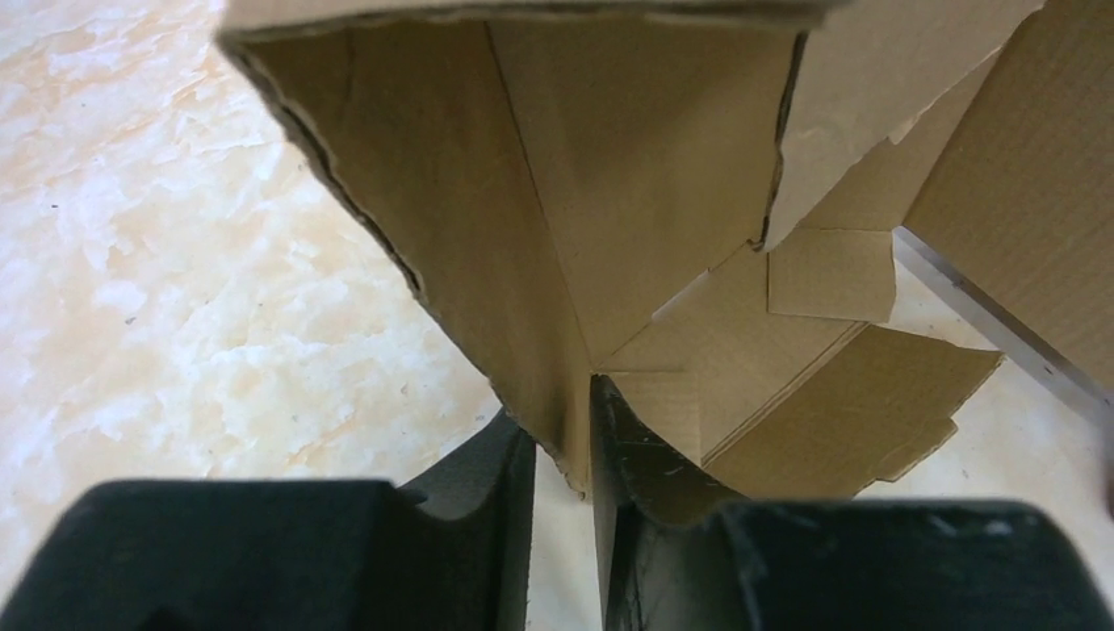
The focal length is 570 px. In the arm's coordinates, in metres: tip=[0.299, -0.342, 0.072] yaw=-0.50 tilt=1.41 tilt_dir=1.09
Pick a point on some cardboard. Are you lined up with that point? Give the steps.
Cardboard: pixel (1010, 213)
Where the gripper would land if lowered vertically: (566, 389)
Gap right in the image ≈ 0.133 m
Gap up in the image ≈ 0.053 m
Image right, in the arm's axes = (cos(yaw), sin(yaw)) = (cos(-0.50), sin(-0.50)) = (0.878, -0.479)
Image up, in the arm's axes = (-sin(yaw), cos(yaw)) = (0.479, 0.878)
Move = gap right · image right + gap up · image up = 0.133 · (0.878, -0.479) + 0.053 · (0.479, 0.878) = (0.142, -0.017) m
New position = tip + move = (0.299, -0.342) + (0.142, -0.017) = (0.441, -0.359) m
Distance to move = √(0.142² + (-0.017)²) = 0.143 m
Lined up (within 0.02 m)? 0.143 ≥ 0.02, so no
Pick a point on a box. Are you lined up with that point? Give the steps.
Box: pixel (582, 151)
Where the gripper would land if lowered vertically: (566, 389)
Gap right in the image ≈ 0.007 m
Gap up in the image ≈ 0.030 m
Image right, in the arm's axes = (cos(yaw), sin(yaw)) = (cos(-0.50), sin(-0.50)) = (0.878, -0.479)
Image up, in the arm's axes = (-sin(yaw), cos(yaw)) = (0.479, 0.878)
Move = gap right · image right + gap up · image up = 0.007 · (0.878, -0.479) + 0.030 · (0.479, 0.878) = (0.021, 0.023) m
New position = tip + move = (0.299, -0.342) + (0.021, 0.023) = (0.320, -0.319) m
Distance to move = √(0.021² + 0.023²) = 0.031 m
Lined up (within 0.02 m)? 0.031 ≥ 0.02, so no
